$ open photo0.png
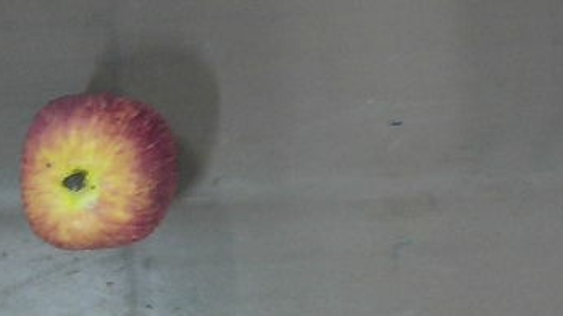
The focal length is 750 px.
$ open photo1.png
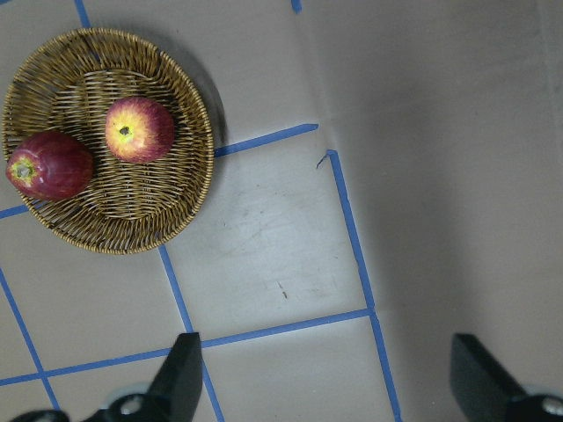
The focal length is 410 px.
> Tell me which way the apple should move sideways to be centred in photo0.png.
Right.
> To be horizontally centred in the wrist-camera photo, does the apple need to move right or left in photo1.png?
Right.
